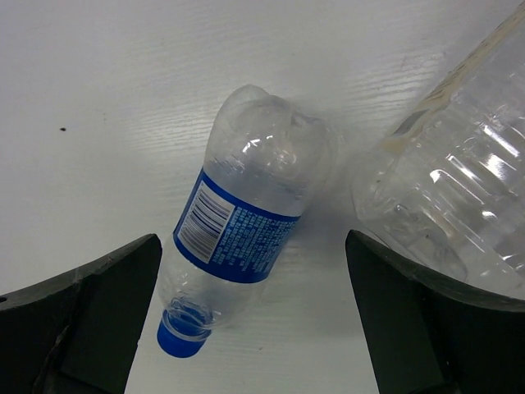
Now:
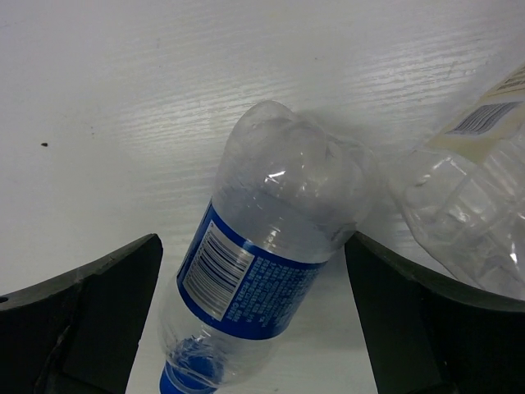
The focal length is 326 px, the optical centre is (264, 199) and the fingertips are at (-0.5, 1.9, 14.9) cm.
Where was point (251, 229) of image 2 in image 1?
[232, 184]
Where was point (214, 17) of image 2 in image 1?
[210, 20]
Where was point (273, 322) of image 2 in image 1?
[252, 267]
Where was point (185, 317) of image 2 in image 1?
[180, 264]
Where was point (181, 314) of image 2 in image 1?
[177, 262]
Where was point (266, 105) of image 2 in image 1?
[247, 88]
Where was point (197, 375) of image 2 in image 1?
[190, 318]
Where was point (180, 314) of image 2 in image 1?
[175, 263]
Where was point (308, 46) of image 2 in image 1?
[287, 44]
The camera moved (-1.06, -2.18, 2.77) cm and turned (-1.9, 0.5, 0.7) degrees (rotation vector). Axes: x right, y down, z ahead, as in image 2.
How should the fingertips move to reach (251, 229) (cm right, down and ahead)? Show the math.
In image 1: (232, 184)
Lens distortion: small
With the camera's turn undone = (232, 184) rotated by (1.9, -0.5, -0.7) degrees = (229, 174)
Shift in y = 174 - 229 = -55 px
Pixels from centre = 174 - 199 = -25 px
Depth = (focal length · move down - pixels from centre · move ahead) / shift = (326 · (-2.18) - (-25) · 2.77) / (-55) = (-710.68 - (-69.25)) / (-55) = -641.43 / (-55) = 11.7 cm
Right of the camera = (x - centre x) · depth / focal length = (251 - 264) · 11.7 / 326 = -0.5 cm
Down from the camera = (y - centre y) · depth / focal length = (229 - 199) · 11.7 / 326 = 1.1 cm
From the fingertips = (right, down, depth) - fingertips = (-0.5, 1.1, 11.7) - (-0.5, 1.9, 14.9) = (0.0, -0.8, -3.2) cm
Is that point where the fingertips would close? no
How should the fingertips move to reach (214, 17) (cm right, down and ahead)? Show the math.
In image 1: (210, 20)
Lens distortion: small
With the camera's turn undone = (210, 20) rotated by (1.9, -0.5, -0.7) degrees = (204, 6)
Shift in y = 6 - 17 = -11 px
Pixels from centre = 6 - 199 = -193 px
Depth = (focal length · move down - pixels from centre · move ahead) / shift = (326 · (-2.18) - (-193) · 2.77) / (-11) = (-710.68 - (-534.61)) / (-11) = -176.07 / (-11) = 16.0 cm
Right of the camera = (x - centre x) · depth / focal length = (214 - 264) · 16.0 / 326 = -2.5 cm
Down from the camera = (y - centre y) · depth / focal length = (17 - 199) · 16.0 / 326 = -8.9 cm
From the fingertips = (right, down, depth) - fingertips = (-2.5, -8.9, 16.0) - (-0.5, 1.9, 14.9) = (-2.0, -10.8, 1.1) cm
Is that point where the fingertips would close? no
